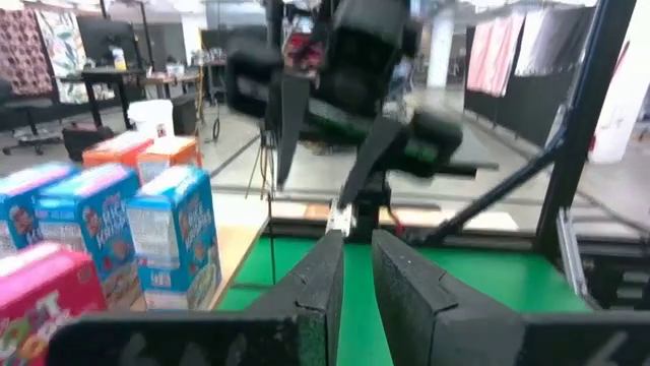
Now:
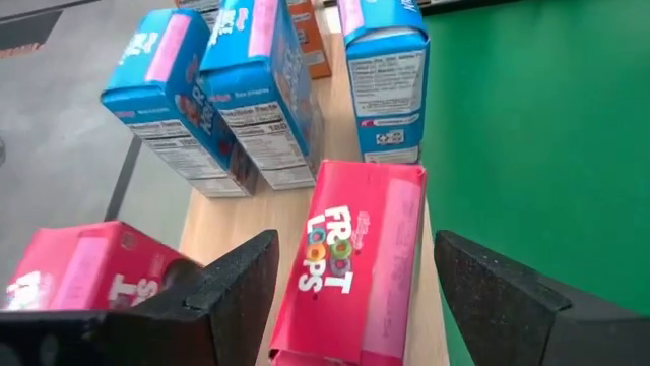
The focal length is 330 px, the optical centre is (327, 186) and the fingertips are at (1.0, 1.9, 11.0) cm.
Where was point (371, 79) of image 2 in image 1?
[141, 225]
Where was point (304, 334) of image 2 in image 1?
out of view
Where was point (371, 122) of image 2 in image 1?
[145, 262]
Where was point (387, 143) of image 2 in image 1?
[160, 285]
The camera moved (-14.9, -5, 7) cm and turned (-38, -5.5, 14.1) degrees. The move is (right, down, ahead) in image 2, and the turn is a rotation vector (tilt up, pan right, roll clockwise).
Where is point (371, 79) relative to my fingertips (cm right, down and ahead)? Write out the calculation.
Match in image 1: (141, 225)
Lens distortion: small
Without the rotation = (141, 225) rotated by (38, 5.5, -14.1) degrees = (152, 40)
Parallax in x = 152 - 371 = -219 px
Pixels from centre = 152 - 327 = -175 px
Depth = (focal length × move right - pixels from centre × move ahead) / parallax = (330 × (-14.9) - (-175) × 7) / (-219) = (-4917 - (-1225)) / (-219) = -3692 / (-219) = 16.9 cm
Right of the camera = (x - centre x) × depth / focal length = (371 - 327) × 16.9 / 330 = 2.3 cm
Down from the camera = (y - centre y) × depth / focal length = (79 - 186) × 16.9 / 330 = -5.5 cm
From the fingertips = (right, down, depth) - fingertips = (2.3, -5.5, 16.9) - (1.0, 1.9, 11.0) = (1.3, -7.4, 5.9) cm
Between the fingers? no
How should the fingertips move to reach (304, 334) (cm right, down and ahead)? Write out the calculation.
Match in image 1: out of view, so can't triangulate
Depth ≈ 9.3 cm
Right of the camera = (x - centre x) × depth / focal length = (304 - 327) × 9.3 / 330 = -0.6 cm
Down from the camera = (y - centre y) × depth / focal length = (334 - 186) × 9.3 / 330 = 4.2 cm
From the fingertips = (right, down, depth) - fingertips = (-0.6, 4.2, 9.3) - (1.0, 1.9, 11.0) = (-1.6, 2.3, -1.7) cm
Between the fingers? maybe
